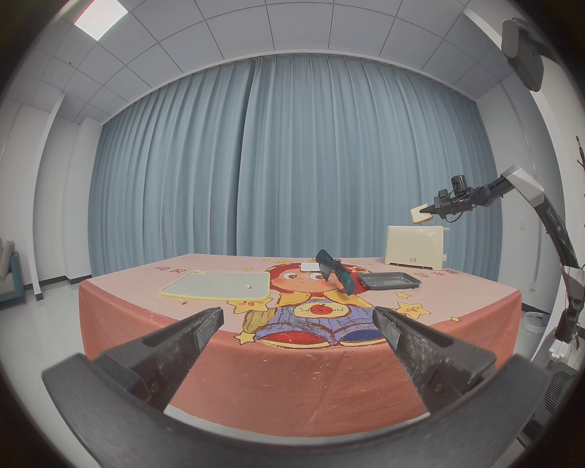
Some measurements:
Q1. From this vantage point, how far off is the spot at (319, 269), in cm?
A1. 49.5

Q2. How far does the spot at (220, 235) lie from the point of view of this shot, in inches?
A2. 49.1

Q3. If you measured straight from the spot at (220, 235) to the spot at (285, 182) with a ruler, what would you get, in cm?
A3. 68.8

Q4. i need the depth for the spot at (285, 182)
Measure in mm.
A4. 1219

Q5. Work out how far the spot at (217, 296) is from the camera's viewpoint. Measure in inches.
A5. 11.5

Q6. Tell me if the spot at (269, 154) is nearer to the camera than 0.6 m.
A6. No.

